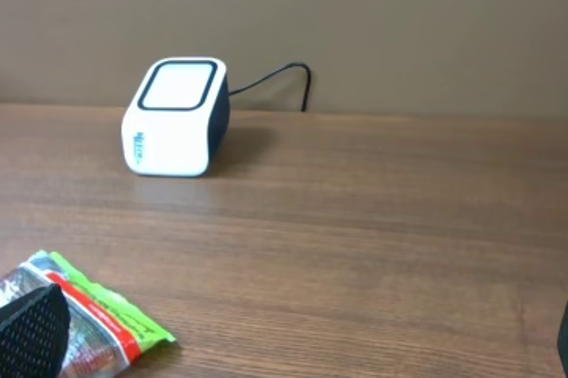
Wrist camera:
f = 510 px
Query: How much do the fingers need to go left or right to get in line with the white barcode scanner? Round it.
Result: 14 cm to the left.
Query: In the direction the gripper is pointing, how far off is the white barcode scanner? Round it.
Result: 38 cm.
